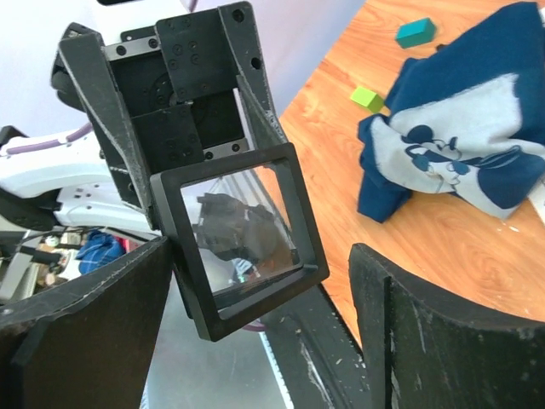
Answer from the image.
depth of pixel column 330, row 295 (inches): 19.6
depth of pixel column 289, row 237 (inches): 7.4
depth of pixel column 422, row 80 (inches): 16.4
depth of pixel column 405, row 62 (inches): 21.4
